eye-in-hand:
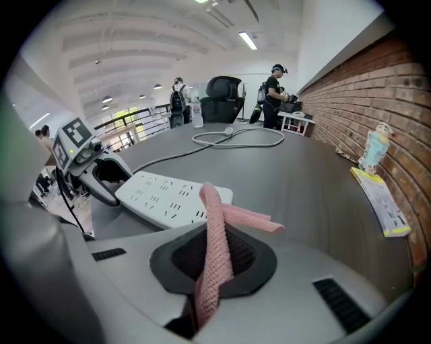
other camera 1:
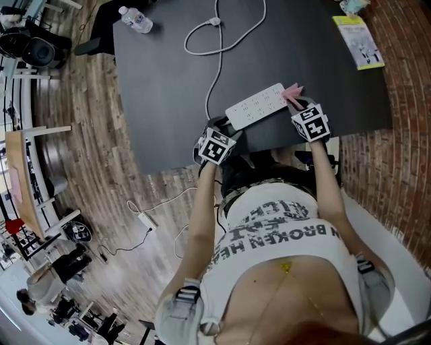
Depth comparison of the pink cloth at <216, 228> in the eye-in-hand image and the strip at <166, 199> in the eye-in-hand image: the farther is the strip.
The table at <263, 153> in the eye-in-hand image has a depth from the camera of 12.1 in.
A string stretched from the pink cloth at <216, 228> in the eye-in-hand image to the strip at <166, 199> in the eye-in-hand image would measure 3.9 in.
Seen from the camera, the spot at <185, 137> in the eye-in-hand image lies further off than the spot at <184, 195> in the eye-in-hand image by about 12.9 in.
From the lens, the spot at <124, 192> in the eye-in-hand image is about 6.2 in away.
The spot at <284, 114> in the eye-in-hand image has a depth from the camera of 53.7 in.
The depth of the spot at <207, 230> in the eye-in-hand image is 3.3 in.
